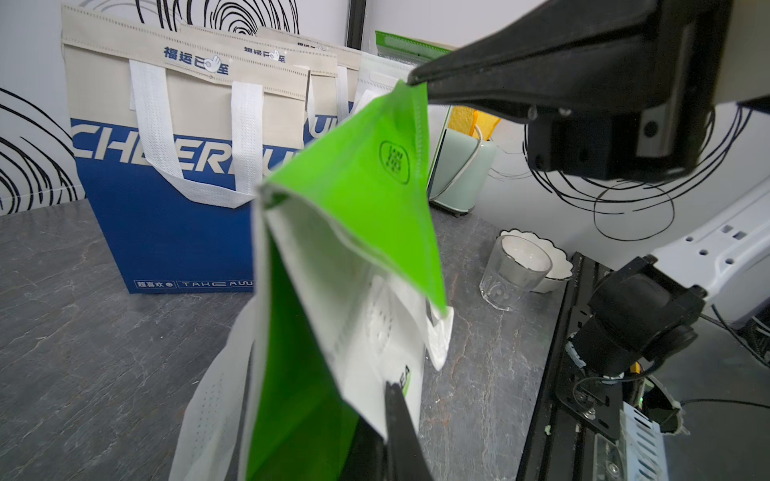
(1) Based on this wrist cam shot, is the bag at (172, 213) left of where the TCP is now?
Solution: yep
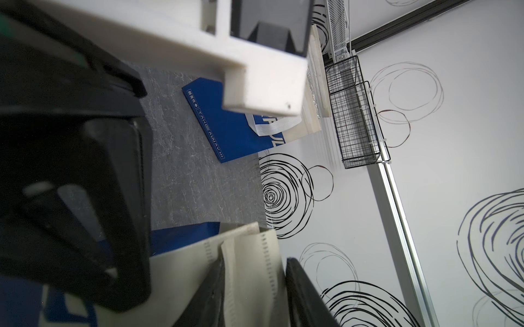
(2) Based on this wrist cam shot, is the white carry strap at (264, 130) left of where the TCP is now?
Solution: nope
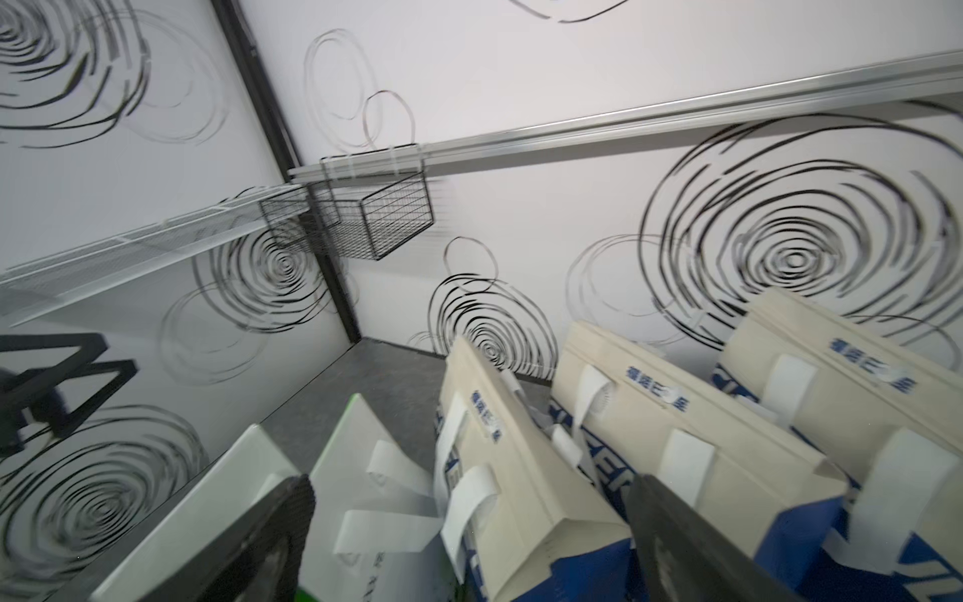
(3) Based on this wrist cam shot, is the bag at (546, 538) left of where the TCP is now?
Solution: nope
